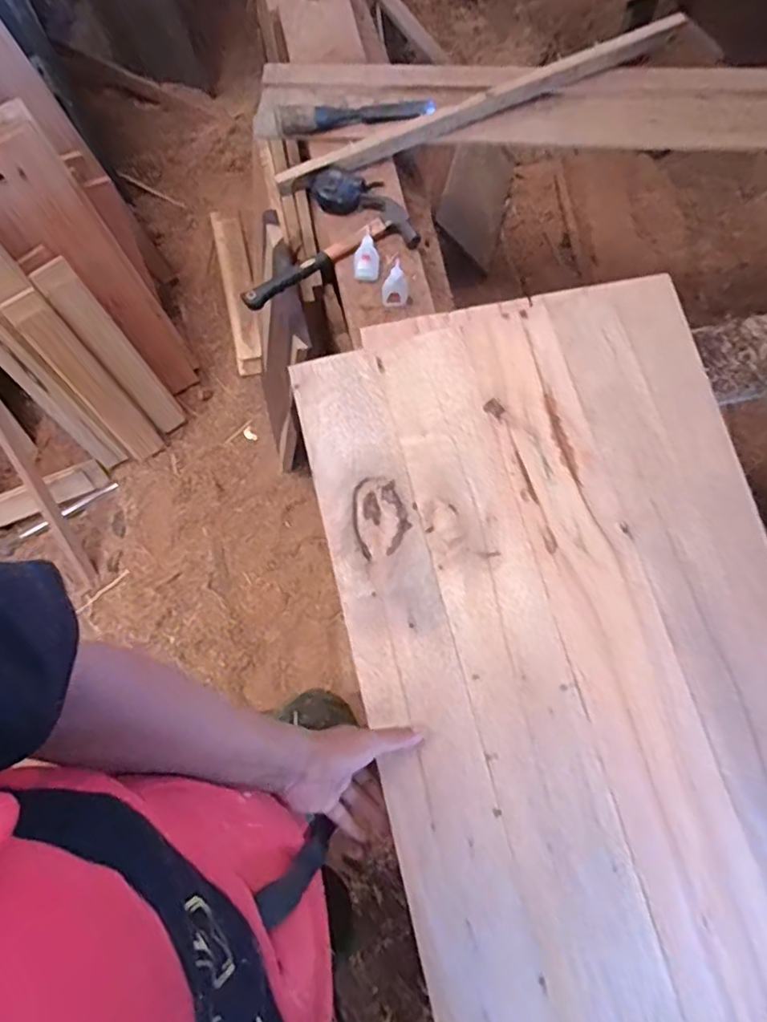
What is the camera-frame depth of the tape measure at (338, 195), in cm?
92.8
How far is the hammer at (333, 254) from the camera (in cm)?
89.5
